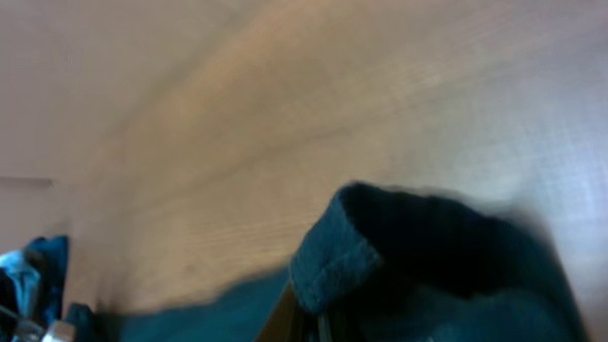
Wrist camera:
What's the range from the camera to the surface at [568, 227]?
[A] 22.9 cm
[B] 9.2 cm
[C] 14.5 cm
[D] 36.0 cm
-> C
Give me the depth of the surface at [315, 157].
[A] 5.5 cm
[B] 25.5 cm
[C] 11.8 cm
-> B
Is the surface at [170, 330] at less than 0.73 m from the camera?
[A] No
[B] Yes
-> B
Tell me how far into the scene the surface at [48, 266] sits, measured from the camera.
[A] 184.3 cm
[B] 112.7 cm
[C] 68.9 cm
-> C
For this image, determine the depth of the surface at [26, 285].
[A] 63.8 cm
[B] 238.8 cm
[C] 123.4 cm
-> A
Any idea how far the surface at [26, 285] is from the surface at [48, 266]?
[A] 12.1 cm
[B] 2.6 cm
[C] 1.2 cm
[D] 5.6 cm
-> D
